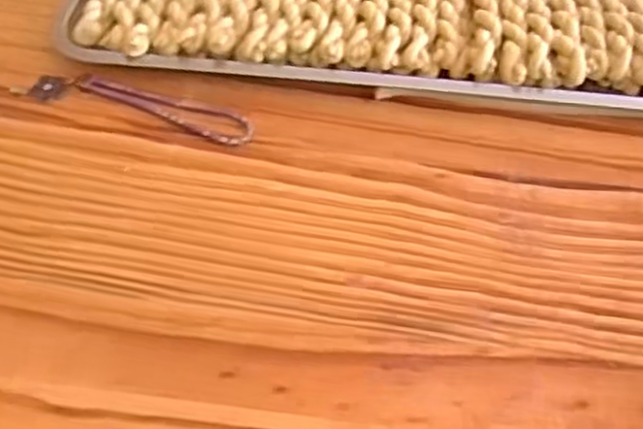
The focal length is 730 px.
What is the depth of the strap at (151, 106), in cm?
49.6
